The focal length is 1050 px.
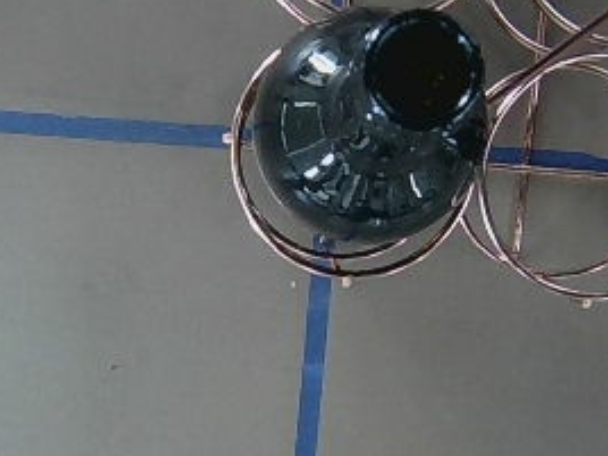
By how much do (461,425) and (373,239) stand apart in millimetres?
199

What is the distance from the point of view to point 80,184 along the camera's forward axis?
47.6 cm

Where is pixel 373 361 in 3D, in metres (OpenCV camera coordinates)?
(0.032, 0.062, 0.486)

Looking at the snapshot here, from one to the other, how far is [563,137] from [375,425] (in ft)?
0.517

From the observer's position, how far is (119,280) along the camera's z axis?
0.480 meters

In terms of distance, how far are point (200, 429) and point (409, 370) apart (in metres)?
0.102

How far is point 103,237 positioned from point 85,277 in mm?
21

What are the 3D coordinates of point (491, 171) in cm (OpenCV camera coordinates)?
(8.5, -2.5, 47.8)

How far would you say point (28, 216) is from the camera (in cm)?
47.7

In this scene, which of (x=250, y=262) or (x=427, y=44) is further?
(x=250, y=262)

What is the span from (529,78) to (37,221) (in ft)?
0.742

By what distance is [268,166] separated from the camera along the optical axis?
1.060ft

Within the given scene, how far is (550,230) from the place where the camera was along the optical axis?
481 mm

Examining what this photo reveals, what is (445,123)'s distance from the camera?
0.733 ft

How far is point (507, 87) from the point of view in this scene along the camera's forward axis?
1.384ft

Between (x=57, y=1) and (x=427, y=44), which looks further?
(x=57, y=1)

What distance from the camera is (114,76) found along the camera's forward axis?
0.472 metres

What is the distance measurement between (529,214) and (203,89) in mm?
158

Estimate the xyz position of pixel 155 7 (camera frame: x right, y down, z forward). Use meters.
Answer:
(-0.066, -0.097, 0.470)

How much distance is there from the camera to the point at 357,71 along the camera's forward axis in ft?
0.740
